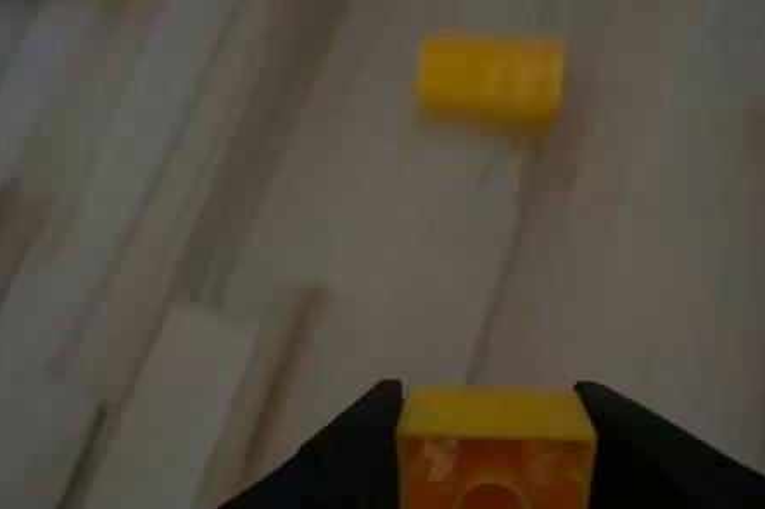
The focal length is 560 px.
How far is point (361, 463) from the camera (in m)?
0.072
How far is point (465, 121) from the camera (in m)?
0.264
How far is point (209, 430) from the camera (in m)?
0.237
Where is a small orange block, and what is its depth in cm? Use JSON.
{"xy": [494, 444], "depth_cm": 8.4}
